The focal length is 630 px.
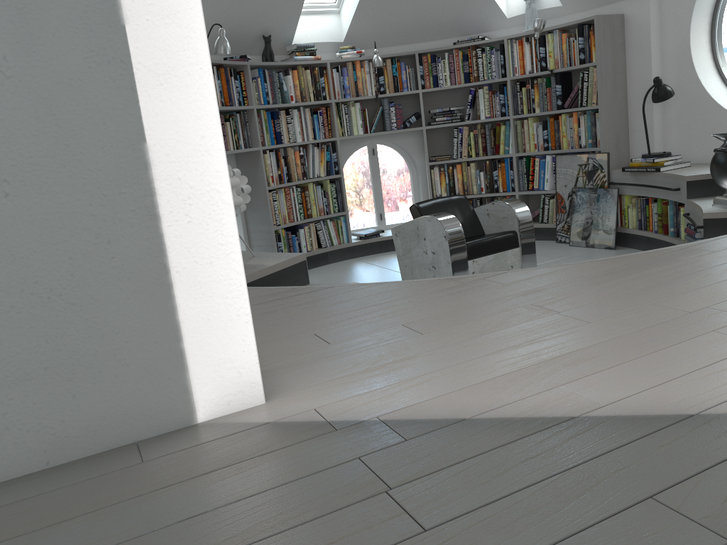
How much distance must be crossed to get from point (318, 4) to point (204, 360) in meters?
5.67

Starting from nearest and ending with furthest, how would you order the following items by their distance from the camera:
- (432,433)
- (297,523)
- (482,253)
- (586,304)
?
1. (297,523)
2. (432,433)
3. (586,304)
4. (482,253)

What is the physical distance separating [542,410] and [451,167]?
5577 mm

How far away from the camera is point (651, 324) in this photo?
170cm

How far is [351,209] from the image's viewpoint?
33257mm

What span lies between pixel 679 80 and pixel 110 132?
5408 mm

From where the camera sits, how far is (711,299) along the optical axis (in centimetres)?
184

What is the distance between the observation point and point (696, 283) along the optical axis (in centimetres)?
201

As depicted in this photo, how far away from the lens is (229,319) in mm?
1429

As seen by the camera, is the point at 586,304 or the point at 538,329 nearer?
the point at 538,329

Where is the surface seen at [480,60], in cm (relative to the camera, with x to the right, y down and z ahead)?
(119, -196, 637)

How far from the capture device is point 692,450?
1.07 metres

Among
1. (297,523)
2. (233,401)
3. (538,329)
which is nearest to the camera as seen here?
(297,523)

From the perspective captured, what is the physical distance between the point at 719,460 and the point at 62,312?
48.9 inches

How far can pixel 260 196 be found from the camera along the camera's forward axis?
6.01 meters

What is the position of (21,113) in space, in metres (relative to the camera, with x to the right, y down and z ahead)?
(-0.65, -0.27, 1.20)

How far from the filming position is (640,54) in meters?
5.58

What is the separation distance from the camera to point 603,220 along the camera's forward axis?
5708 millimetres

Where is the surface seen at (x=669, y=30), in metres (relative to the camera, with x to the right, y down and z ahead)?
(2.63, -1.93, 5.42)

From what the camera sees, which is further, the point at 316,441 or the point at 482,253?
the point at 482,253

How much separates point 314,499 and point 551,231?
5.67m

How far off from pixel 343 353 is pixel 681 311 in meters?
0.96

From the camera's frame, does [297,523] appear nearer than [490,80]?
Yes
